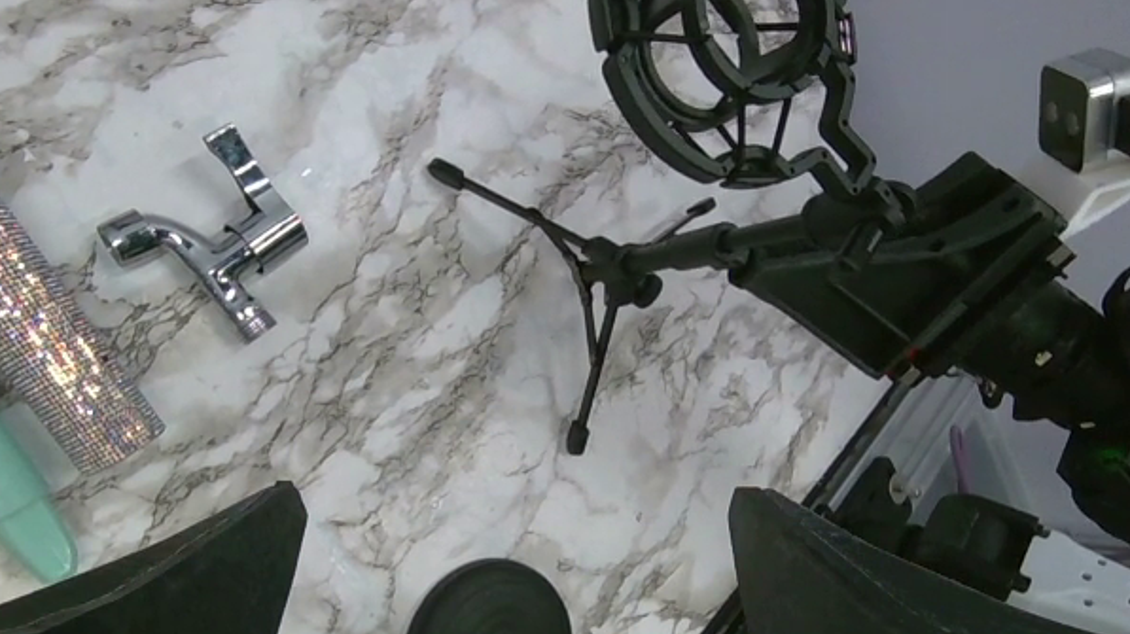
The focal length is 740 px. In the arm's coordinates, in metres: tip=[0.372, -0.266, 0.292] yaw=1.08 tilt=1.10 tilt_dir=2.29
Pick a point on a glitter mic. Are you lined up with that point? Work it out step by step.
Glitter mic: at (6, 292)
Going straight down, the gripper lands at: (236, 501)
Offset right in the picture ≈ -0.098 m
Offset up in the picture ≈ 0.084 m
Picture right, in the arm's axes = (cos(yaw), sin(yaw)) = (cos(1.08), sin(1.08)) = (0.471, 0.882)
Picture up, in the arm's axes = (-sin(yaw), cos(yaw)) = (-0.882, 0.471)
Move = offset right · picture right + offset up · picture up = -0.098 · (0.471, 0.882) + 0.084 · (-0.882, 0.471) = (-0.120, -0.047) m
New position = tip + move = (0.372, -0.266) + (-0.120, -0.047) = (0.252, -0.313) m
Length of the move = √((-0.120)² + (-0.047)²) = 0.129 m
Lined up (within 0.02 m)? 0.129 ≥ 0.02, so no
